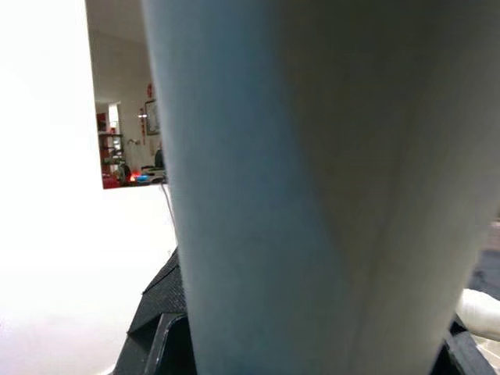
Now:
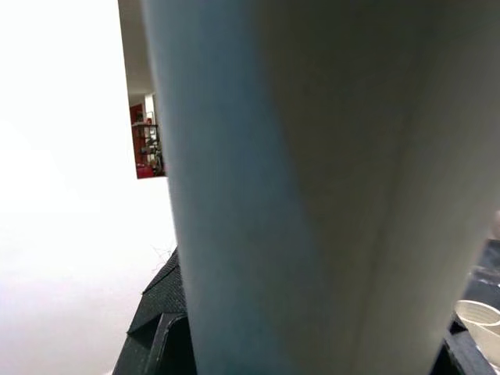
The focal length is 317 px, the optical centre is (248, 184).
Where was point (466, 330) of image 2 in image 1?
on the gripper
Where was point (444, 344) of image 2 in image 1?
on the gripper
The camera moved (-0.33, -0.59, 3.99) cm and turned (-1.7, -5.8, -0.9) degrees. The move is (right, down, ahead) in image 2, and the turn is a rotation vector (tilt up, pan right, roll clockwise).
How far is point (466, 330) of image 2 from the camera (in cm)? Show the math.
In image 1: it moves with the camera, so can't triangulate
Depth by eye ≈ 6.7 cm
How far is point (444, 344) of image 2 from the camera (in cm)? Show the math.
In image 1: it moves with the camera, so can't triangulate
Depth by eye ≈ 6.1 cm
